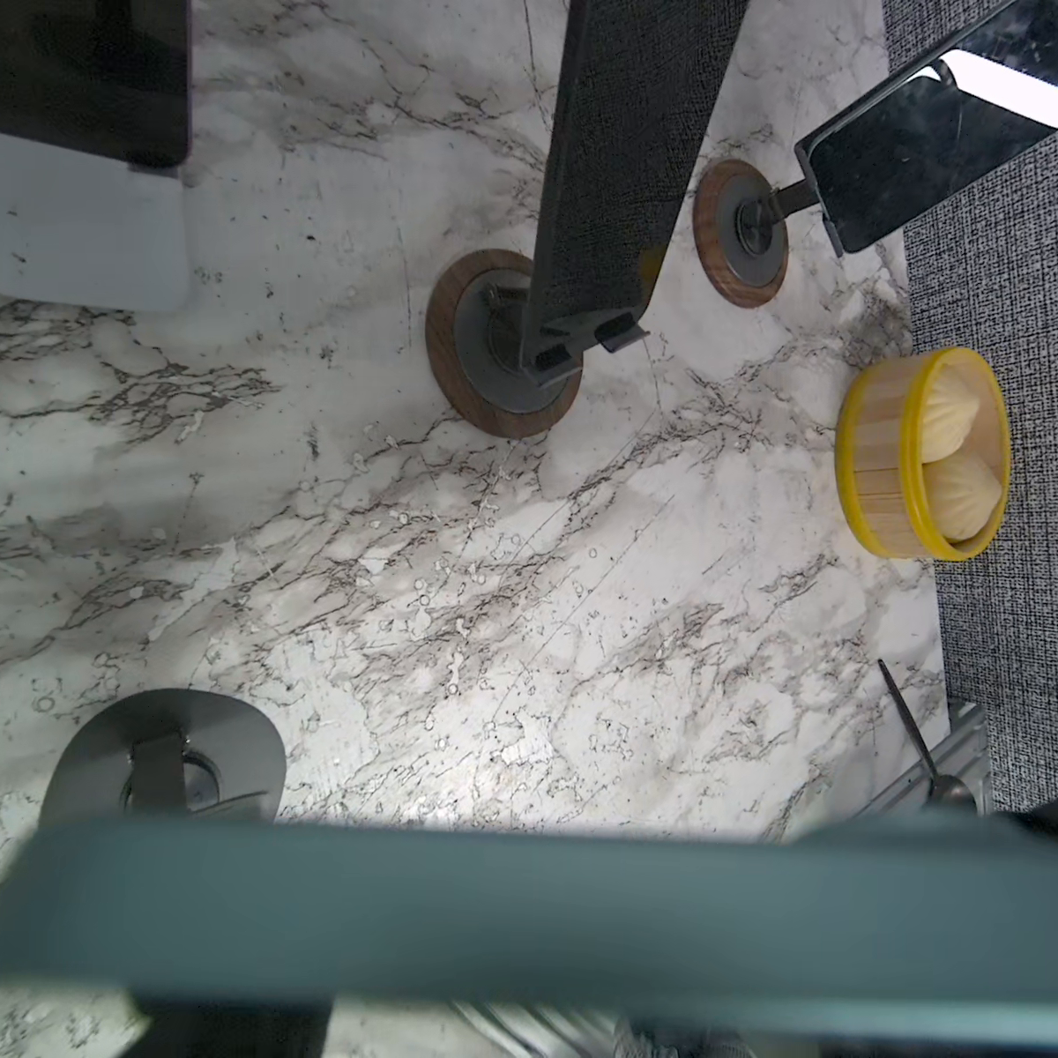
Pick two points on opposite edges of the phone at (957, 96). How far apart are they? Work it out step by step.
True size ≈ 7.2 cm
Edges: (929, 50), (999, 165)
Size in pixels = √((999 - 929)² + (165 - 50)²) = 135 px
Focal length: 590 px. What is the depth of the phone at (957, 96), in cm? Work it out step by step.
Depth = focal length × true size / size in pixels = 590 × 7.2 / 135 = 31.5 cm
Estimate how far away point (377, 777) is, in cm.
29.1
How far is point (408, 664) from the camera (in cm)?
29.9
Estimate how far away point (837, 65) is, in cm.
48.4
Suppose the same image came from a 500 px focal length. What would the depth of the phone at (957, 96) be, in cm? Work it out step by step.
Depth = focal length × true size / size in pixels = 500 × 7.2 / 135 = 26.7 cm
